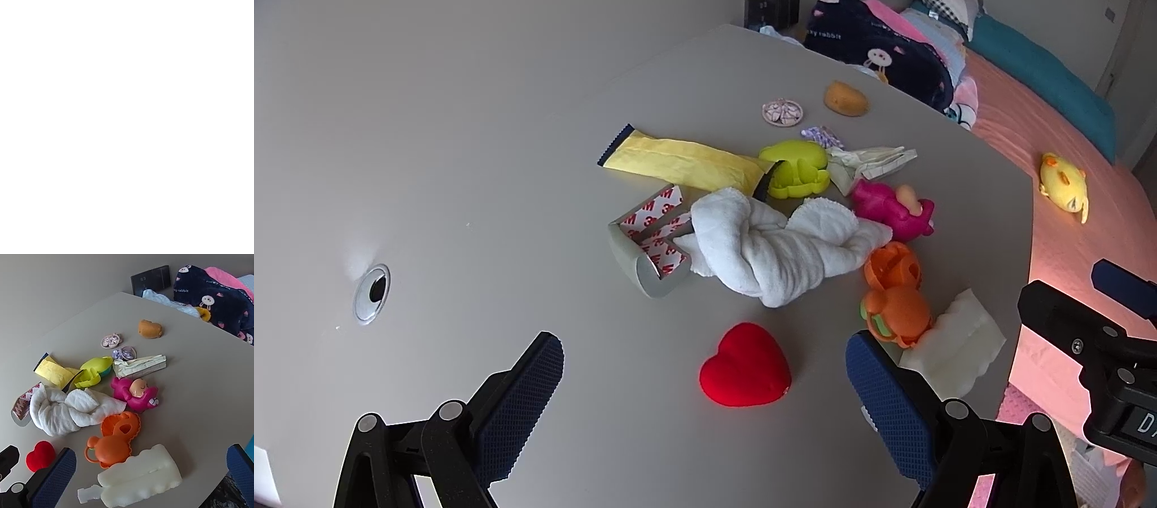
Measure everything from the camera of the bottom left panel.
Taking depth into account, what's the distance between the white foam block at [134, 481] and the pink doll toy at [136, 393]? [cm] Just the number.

10.5

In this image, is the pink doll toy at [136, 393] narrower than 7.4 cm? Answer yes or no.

yes

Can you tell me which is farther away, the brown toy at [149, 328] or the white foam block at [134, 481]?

brown toy

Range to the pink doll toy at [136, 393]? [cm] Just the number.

22.6

